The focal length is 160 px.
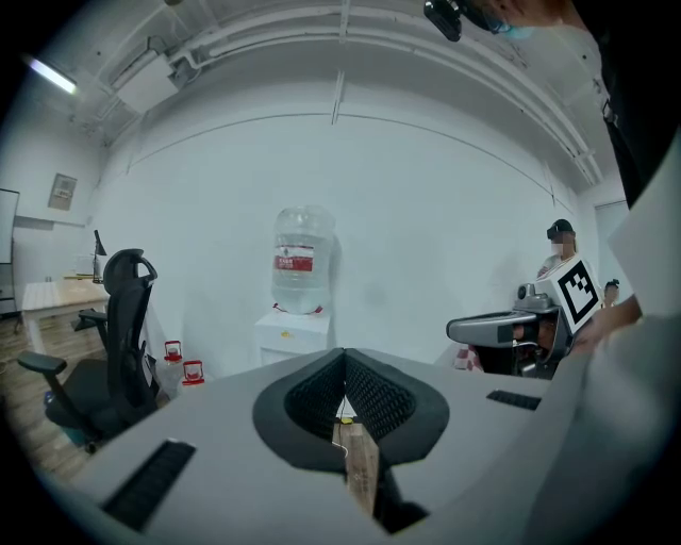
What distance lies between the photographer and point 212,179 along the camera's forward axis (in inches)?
31.07

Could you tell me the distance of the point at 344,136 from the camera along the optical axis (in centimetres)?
78.5

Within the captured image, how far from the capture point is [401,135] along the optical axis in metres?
0.79

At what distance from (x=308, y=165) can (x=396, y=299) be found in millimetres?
874

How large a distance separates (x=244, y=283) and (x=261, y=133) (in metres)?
0.96

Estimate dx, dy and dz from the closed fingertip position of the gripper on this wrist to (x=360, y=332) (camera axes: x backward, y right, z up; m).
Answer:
(-0.700, 0.089, -0.265)

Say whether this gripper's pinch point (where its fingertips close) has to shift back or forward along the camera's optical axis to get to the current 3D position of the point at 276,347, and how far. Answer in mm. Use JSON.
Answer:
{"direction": "forward", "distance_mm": 424}

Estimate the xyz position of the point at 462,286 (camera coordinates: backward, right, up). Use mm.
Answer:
(-804, 699, -87)

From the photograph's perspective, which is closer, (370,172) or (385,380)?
(385,380)

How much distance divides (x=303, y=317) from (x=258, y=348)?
8.47 inches

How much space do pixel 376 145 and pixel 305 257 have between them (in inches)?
31.26

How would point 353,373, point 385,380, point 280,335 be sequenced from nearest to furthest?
point 385,380 → point 353,373 → point 280,335

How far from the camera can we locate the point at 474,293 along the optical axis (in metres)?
0.80

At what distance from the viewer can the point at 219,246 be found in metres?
0.80

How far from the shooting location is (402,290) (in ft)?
2.64

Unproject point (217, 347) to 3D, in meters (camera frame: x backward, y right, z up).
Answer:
(-0.820, -0.789, -0.482)

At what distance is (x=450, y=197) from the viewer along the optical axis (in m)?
0.79

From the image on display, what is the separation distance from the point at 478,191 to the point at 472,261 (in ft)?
1.56

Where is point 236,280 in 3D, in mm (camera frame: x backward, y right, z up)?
(-803, -583, -47)

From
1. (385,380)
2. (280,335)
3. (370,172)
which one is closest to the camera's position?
(385,380)

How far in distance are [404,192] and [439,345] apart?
0.90 metres

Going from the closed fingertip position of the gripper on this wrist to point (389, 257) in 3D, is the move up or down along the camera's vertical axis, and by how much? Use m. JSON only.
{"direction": "up", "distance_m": 0.130}

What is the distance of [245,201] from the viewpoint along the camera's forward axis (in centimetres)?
79.3

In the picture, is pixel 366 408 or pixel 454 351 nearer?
pixel 366 408

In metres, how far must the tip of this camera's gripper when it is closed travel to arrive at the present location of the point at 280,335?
0.51

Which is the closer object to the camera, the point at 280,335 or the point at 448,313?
the point at 280,335

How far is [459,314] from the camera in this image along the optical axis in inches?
31.76
